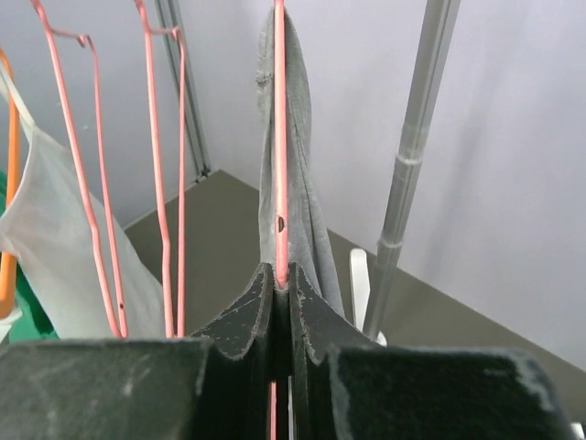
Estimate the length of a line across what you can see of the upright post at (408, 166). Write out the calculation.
Physical span ≈ 2.1 cm
Edge pixels: (395, 163), (419, 169)
Apparent span = √((419 - 395)² + (169 - 163)²) = 25 px
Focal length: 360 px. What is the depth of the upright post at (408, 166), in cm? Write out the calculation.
Distance from the camera = focal length · physical span / apparent span = 360 · 2.1 / 25 = 30.2 cm
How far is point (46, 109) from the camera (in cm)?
59.0
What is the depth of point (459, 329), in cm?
58.0
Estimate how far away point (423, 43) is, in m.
0.235
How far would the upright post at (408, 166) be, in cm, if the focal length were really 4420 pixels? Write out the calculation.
Distance from the camera = focal length · physical span / apparent span = 4420 · 2.1 / 25 = 371.3 cm
